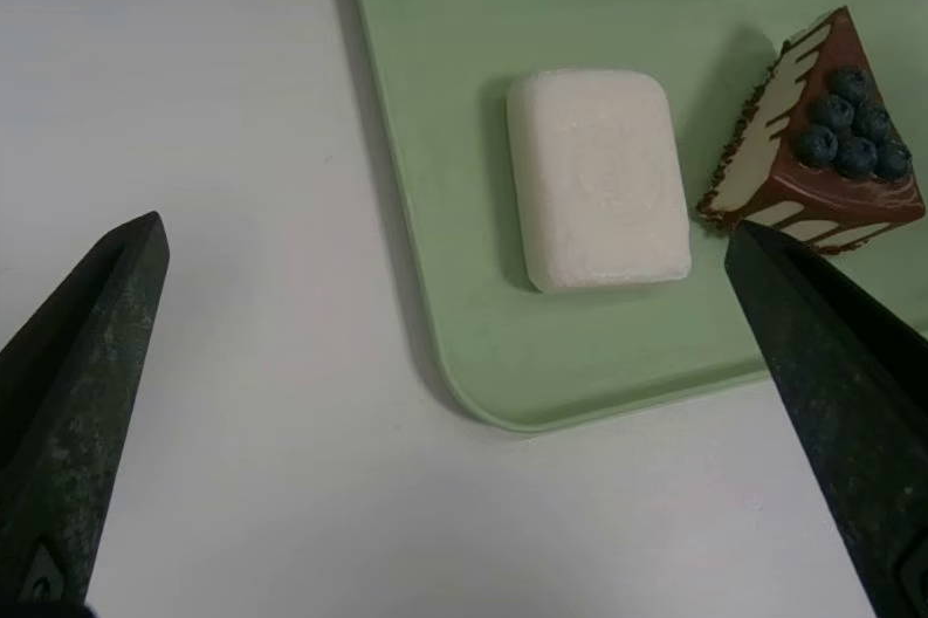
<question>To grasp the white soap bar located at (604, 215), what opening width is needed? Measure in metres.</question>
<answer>0.063 metres</answer>
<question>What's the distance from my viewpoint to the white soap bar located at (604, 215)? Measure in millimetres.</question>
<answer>277 millimetres</answer>
